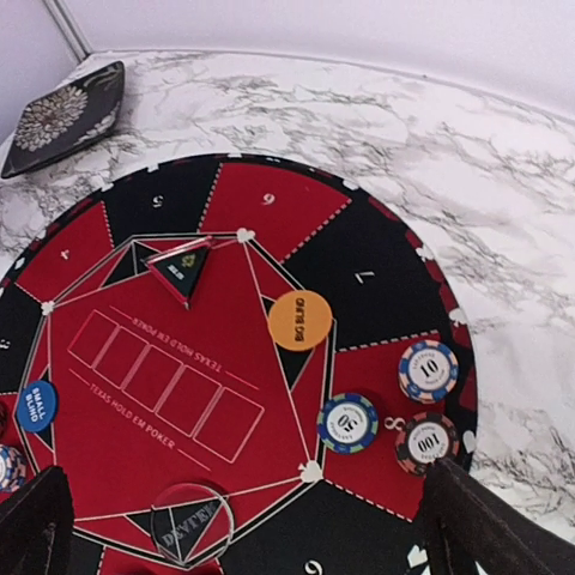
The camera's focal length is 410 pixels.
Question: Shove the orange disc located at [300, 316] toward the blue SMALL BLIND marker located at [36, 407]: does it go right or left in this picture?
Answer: Left.

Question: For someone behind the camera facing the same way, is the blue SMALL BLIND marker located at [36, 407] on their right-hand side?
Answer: No.

